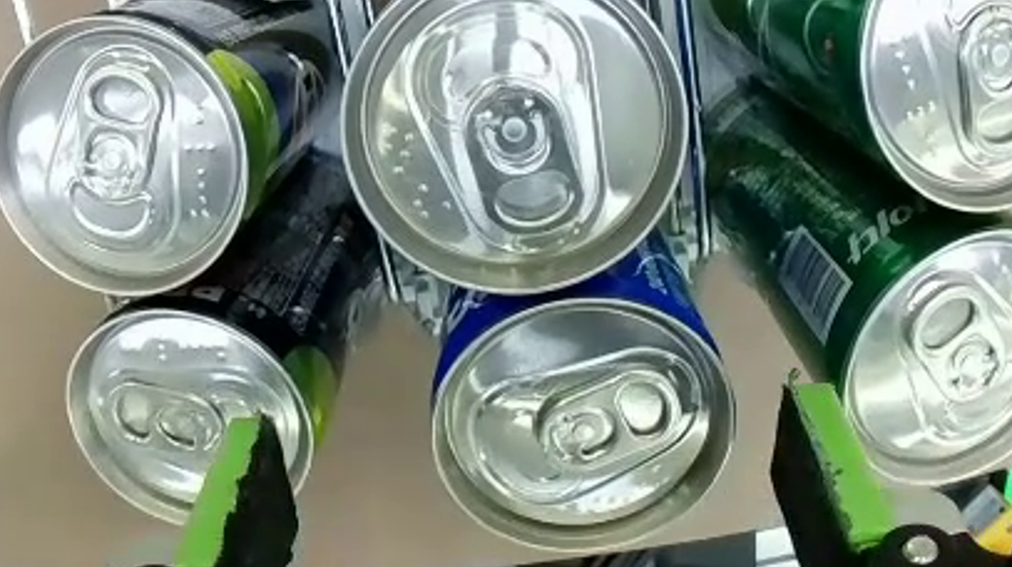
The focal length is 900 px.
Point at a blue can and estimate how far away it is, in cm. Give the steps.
Pixel: (580, 419)
Opposite edges: (432, 448), (722, 367)
Size in the image = √((722 − 432)² + (448 − 367)²) = 301 px
Physical size ≈ 5.0 cm
Depth = focal length × physical size ÷ size in the image = 900 × 5.0 ÷ 301 = 15.0 cm
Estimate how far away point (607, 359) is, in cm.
14.0
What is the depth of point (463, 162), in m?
0.131
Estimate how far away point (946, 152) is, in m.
0.128
